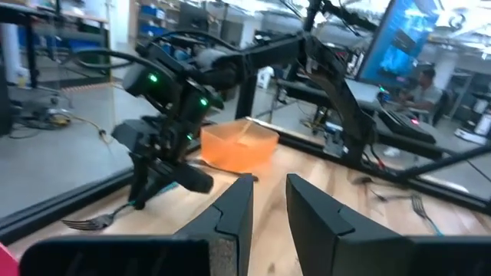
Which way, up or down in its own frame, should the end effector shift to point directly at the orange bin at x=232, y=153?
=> Move the gripper down.
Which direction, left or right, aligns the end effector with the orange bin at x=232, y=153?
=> The orange bin at x=232, y=153? left.
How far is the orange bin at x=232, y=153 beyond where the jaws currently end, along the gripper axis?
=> The orange bin at x=232, y=153 is 411 millimetres ahead.
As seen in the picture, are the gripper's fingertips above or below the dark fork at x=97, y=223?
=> In the picture, the gripper's fingertips are above the dark fork at x=97, y=223.
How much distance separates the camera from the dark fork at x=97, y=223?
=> Maybe 335 millimetres.
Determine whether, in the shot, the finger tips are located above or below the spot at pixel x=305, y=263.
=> In the shot, the finger tips are above the spot at pixel x=305, y=263.
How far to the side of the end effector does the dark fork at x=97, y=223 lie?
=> 215 millimetres to the left.
